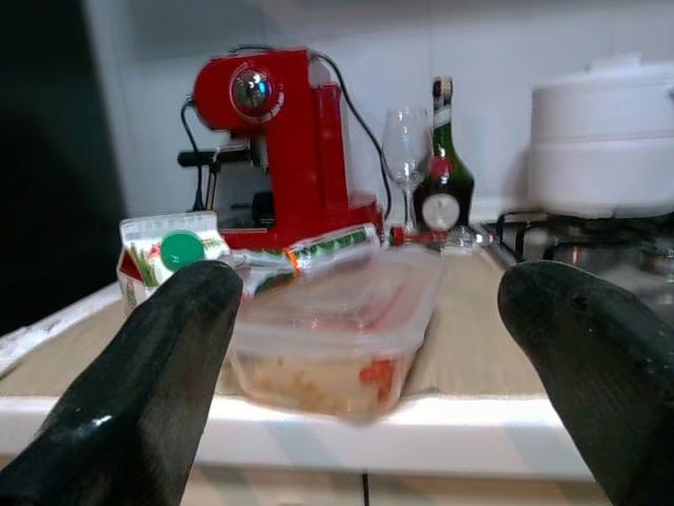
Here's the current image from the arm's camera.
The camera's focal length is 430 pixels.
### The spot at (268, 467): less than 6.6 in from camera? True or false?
false

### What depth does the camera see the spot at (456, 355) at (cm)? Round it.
30 cm

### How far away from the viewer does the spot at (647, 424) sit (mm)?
61 mm

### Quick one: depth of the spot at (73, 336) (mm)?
360 mm

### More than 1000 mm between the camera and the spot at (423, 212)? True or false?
false

